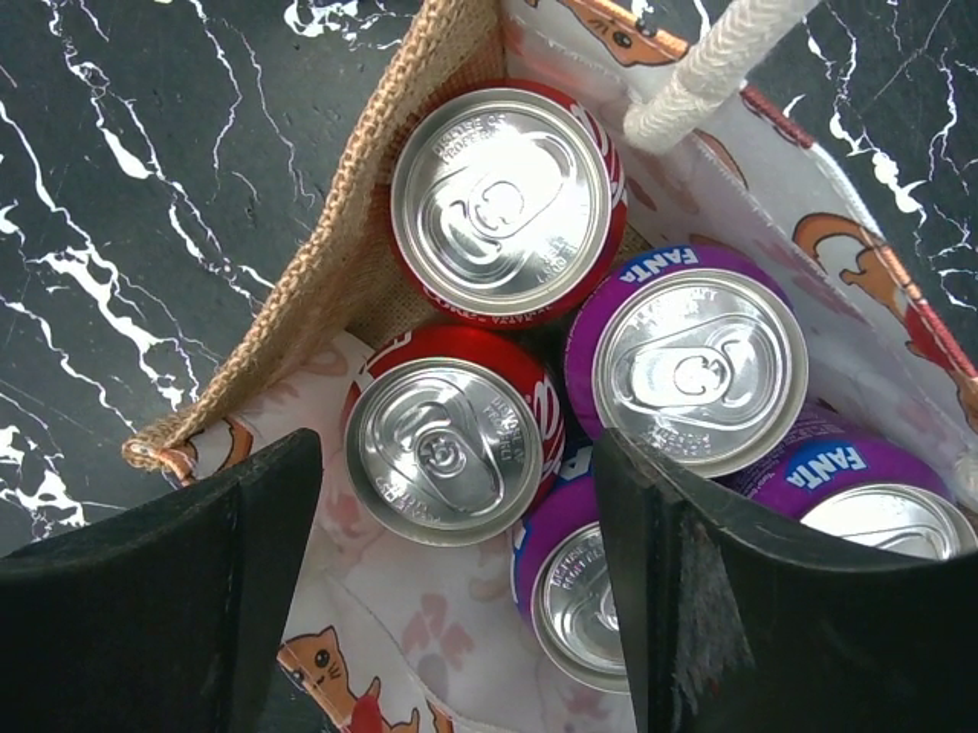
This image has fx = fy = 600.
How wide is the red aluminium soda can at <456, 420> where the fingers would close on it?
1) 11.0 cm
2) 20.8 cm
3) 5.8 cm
3
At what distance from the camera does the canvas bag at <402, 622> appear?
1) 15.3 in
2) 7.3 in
2
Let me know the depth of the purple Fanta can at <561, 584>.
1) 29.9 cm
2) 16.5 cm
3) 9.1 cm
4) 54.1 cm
2
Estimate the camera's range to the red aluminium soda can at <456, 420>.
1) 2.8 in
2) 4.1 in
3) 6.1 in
3
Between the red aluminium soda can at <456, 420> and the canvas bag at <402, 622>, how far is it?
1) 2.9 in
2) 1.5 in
1
